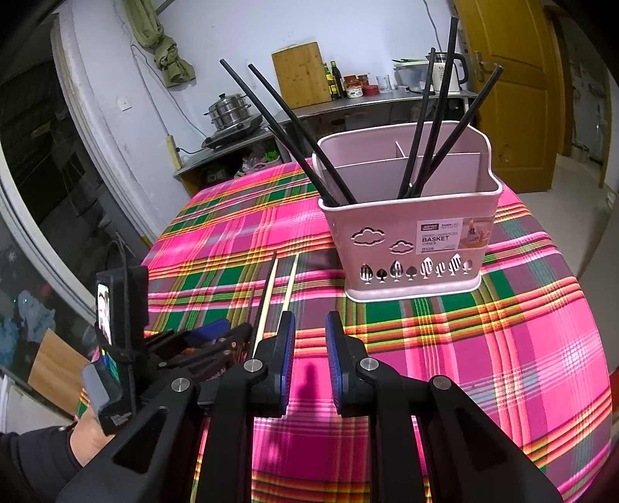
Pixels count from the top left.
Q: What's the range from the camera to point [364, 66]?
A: around 43.5 inches
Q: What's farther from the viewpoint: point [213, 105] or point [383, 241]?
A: point [213, 105]
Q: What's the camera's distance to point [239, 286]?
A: around 12.0 inches
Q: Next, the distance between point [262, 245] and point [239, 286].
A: around 3.0 inches
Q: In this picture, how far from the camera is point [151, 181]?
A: around 43.7 inches
